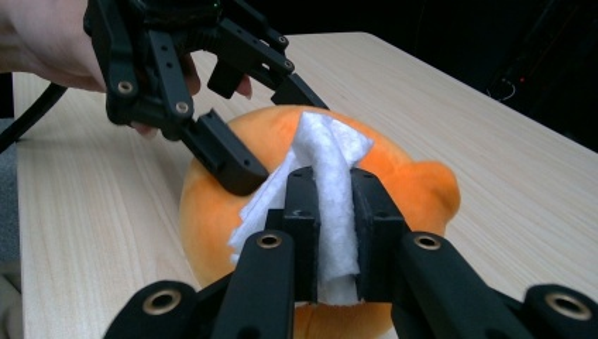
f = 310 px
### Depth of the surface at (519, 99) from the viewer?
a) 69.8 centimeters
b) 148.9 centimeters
b

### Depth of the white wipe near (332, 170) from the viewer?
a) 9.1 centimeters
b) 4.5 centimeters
a

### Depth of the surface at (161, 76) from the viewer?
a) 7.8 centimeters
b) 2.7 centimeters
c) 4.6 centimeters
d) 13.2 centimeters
d

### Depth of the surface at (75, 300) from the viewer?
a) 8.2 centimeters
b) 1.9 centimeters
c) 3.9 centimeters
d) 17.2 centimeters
d

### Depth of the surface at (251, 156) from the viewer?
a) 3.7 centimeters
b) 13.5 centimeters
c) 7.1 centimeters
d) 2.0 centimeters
b

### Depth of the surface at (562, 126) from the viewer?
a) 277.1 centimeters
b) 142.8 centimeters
b

